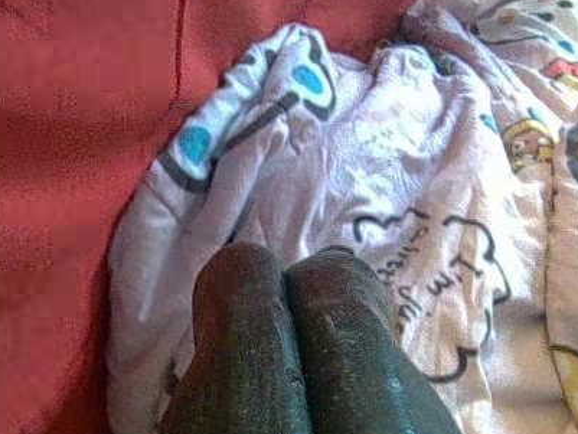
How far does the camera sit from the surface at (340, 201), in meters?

0.384

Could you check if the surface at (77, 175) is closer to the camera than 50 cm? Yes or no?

Yes

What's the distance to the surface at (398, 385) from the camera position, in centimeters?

6.2

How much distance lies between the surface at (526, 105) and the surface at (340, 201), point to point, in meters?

0.236

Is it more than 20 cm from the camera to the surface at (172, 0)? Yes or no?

Yes

